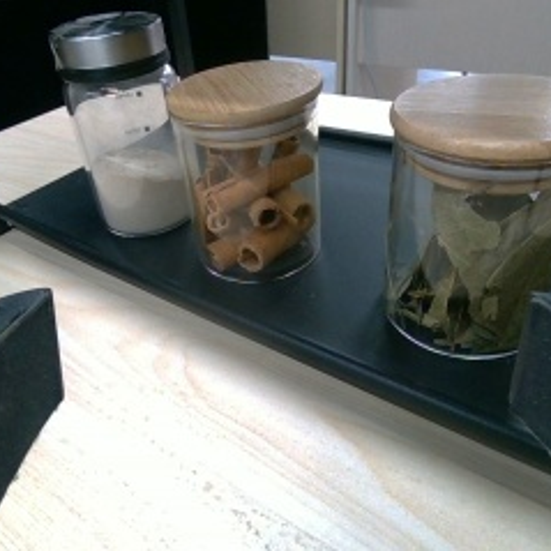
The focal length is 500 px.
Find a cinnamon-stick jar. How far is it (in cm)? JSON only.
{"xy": [245, 171], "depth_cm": 20.4}
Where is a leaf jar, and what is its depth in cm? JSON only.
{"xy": [485, 215], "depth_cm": 15.3}
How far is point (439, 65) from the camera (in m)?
1.645
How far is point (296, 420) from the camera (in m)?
0.191
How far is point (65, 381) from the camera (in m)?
0.219
